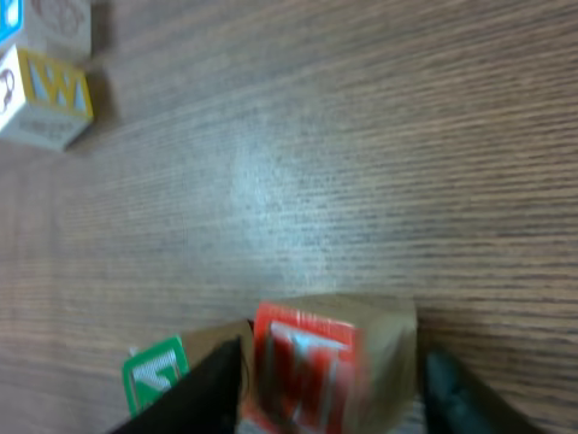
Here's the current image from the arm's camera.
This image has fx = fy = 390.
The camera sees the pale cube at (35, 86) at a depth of 16.9 cm.
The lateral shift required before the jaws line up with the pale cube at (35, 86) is 13.0 cm left.
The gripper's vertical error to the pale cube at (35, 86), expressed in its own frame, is 5.2 cm up.
